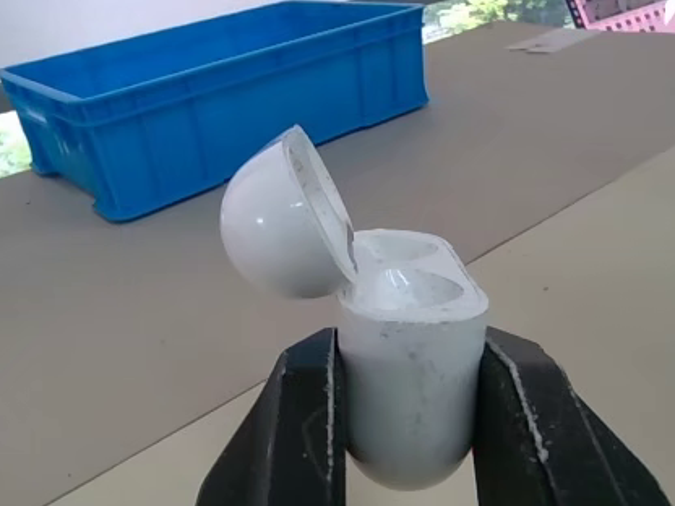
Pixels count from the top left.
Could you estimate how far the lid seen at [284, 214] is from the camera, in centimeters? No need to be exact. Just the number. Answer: 8
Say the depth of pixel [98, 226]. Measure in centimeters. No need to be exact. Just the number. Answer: 46
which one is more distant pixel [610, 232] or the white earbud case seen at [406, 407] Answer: pixel [610, 232]
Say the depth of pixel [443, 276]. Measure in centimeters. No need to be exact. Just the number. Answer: 8
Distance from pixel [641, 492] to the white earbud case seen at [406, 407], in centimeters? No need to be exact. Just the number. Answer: 3
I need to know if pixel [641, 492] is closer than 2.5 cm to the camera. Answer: no
